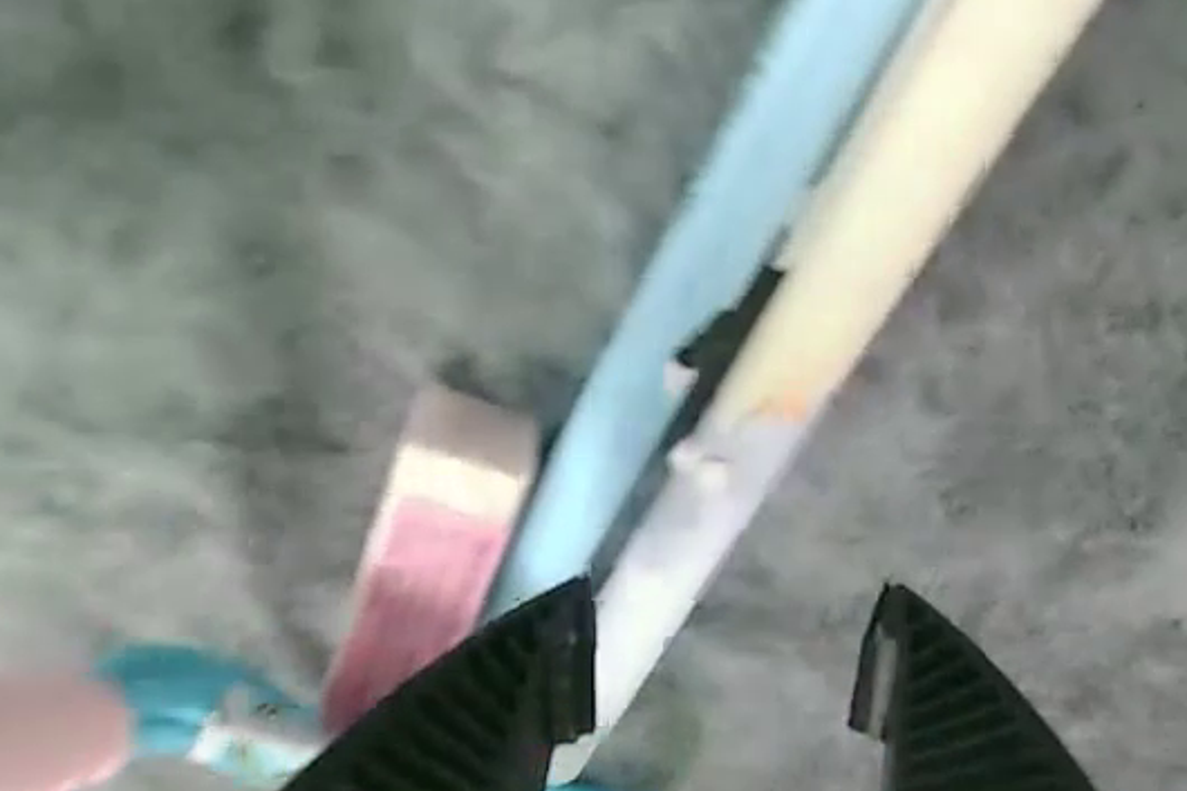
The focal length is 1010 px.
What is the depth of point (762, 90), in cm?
10.4
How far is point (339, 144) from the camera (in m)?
0.112
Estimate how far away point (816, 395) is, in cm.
11.9
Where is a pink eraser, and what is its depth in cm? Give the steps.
Location: (466, 462)
Endpoints: (367, 551), (487, 593)
Span in pixels = √((487 - 367)² + (593 - 551)²) = 127 px
True span ≈ 1.6 cm
Depth = focal length · true span / span in pixels = 1010 · 1.6 / 127 = 12.7 cm
